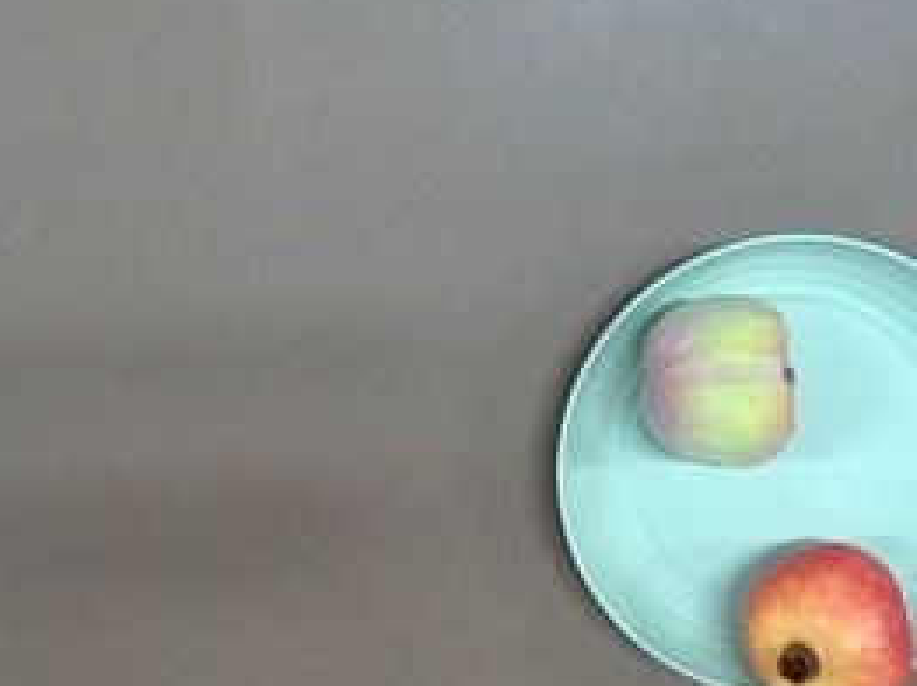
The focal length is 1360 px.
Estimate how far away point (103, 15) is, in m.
0.65
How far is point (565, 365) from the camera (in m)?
0.66
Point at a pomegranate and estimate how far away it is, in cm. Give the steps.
Location: (824, 631)
Opposite edges: (748, 647), (909, 615)
Span in the image = √((909 − 748)² + (647 − 615)²) = 164 px
Real span ≈ 7.4 cm
Depth = focal length × real span ÷ span in the image = 1360 × 7.4 ÷ 164 = 61.4 cm
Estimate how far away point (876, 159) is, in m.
0.64
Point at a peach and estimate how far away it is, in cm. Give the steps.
Location: (715, 383)
Opposite edges: (721, 299), (721, 463)
Span in the image = 463 − 299 = 164 px
Real span ≈ 7.2 cm
Depth = focal length × real span ÷ span in the image = 1360 × 7.2 ÷ 164 = 59.7 cm
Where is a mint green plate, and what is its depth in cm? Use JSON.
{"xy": [908, 379], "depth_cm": 64.4}
